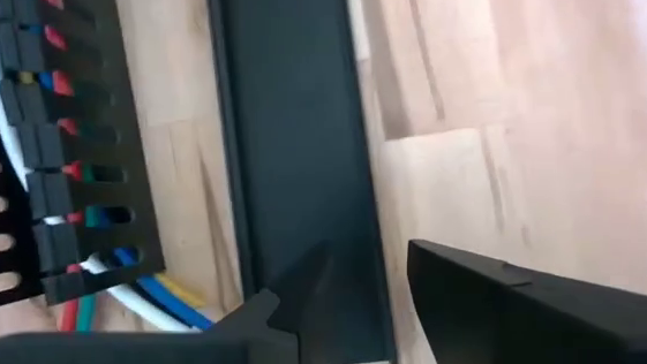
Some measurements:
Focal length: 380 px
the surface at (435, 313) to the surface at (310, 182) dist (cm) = 6.9
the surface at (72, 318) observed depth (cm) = 14.8
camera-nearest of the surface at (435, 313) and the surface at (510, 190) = surface at (435, 313)
